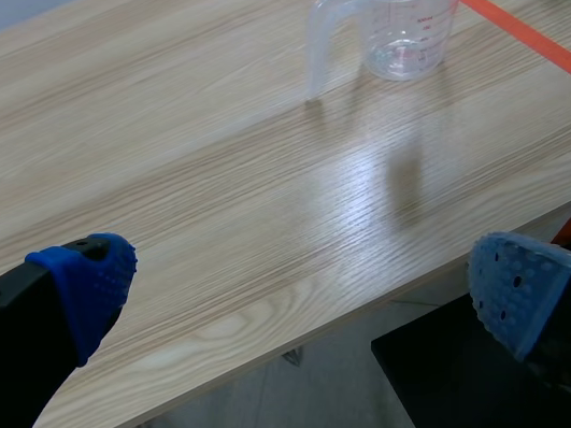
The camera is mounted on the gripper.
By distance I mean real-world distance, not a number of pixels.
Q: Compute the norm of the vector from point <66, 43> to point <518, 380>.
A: 665 mm
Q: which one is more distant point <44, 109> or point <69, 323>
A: point <44, 109>
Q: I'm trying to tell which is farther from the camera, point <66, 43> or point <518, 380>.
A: point <66, 43>
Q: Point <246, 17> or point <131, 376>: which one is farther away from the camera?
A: point <246, 17>
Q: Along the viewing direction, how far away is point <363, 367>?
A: 960 mm
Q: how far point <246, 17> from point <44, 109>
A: 252 mm
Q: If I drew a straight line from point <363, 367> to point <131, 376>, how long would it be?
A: 783 mm
